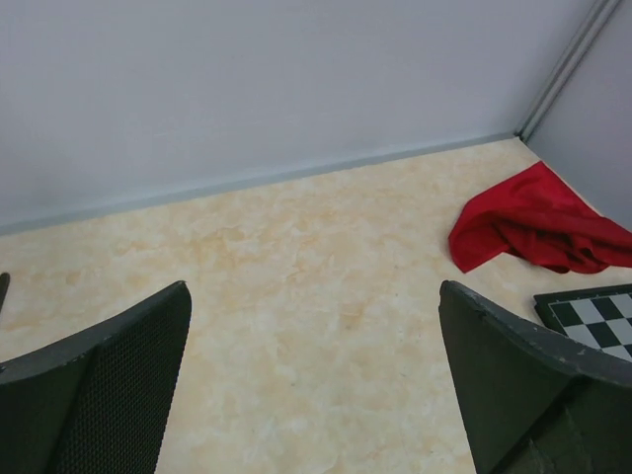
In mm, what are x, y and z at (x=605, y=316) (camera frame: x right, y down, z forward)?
(395, 108, 577)

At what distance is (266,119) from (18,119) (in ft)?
0.971

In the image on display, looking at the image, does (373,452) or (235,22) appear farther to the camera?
(235,22)

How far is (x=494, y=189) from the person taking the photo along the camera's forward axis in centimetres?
71.3

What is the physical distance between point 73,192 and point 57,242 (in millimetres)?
70

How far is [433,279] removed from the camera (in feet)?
1.954

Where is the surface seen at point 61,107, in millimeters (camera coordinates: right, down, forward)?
(-283, -144, 470)

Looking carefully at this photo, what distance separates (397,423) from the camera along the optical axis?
0.457m

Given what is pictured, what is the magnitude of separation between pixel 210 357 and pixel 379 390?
0.191 m

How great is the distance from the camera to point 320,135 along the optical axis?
677mm

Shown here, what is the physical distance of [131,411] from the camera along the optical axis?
0.333 feet

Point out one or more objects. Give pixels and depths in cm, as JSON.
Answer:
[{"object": "napkin", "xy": [541, 222], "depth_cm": 64.2}]

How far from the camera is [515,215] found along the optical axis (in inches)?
25.41

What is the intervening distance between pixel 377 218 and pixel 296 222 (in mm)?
127

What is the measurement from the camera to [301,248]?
1.939 ft

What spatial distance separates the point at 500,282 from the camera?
0.614m

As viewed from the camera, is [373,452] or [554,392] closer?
[554,392]

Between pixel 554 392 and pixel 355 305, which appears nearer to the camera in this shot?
pixel 554 392
